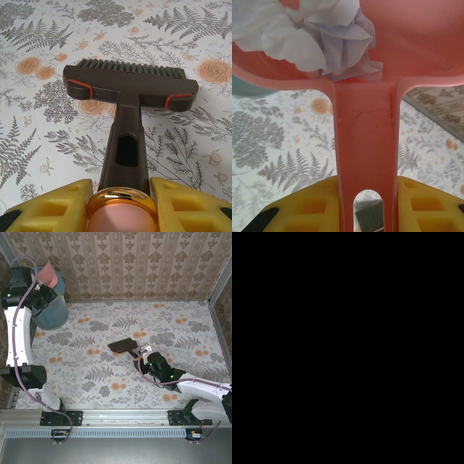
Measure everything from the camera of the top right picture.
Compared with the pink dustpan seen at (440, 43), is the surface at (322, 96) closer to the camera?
nope
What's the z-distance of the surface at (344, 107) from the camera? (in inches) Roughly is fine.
Estimated at 3 inches.
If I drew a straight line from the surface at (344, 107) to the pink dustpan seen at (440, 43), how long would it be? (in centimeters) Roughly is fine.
Estimated: 7 centimeters.
